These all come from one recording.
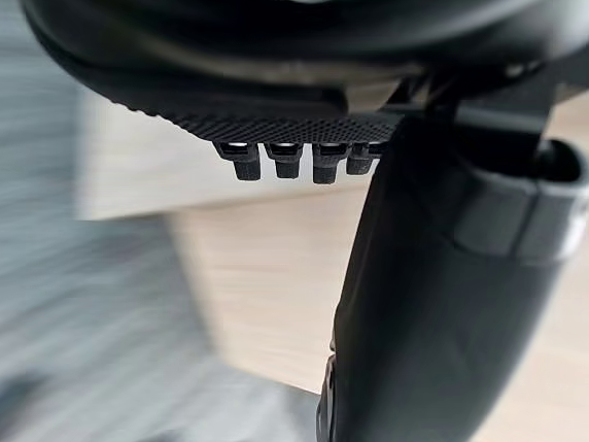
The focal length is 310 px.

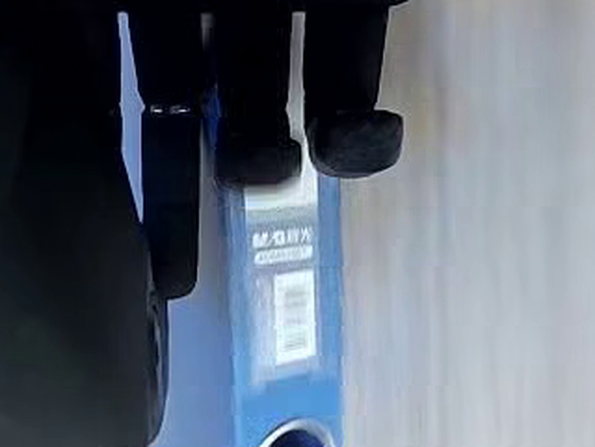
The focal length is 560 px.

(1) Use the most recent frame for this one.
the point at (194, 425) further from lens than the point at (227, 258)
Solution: yes
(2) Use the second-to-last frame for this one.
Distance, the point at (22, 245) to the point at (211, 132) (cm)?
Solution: 61.6
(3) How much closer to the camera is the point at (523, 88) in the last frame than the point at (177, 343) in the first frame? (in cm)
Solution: 60.2
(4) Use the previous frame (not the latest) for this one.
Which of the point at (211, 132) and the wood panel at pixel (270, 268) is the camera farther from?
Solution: wood panel at pixel (270, 268)
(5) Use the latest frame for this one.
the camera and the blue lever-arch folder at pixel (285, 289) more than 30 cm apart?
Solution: no
